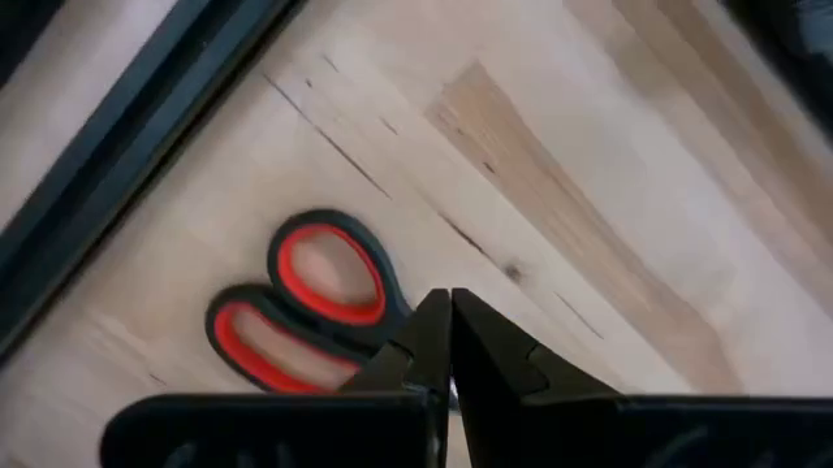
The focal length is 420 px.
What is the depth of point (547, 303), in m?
0.159
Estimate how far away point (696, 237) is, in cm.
15.4
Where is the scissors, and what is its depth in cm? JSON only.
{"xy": [342, 330], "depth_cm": 15.4}
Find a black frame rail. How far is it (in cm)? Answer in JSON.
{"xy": [212, 37], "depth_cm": 11.7}
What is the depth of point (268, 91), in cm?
13.7
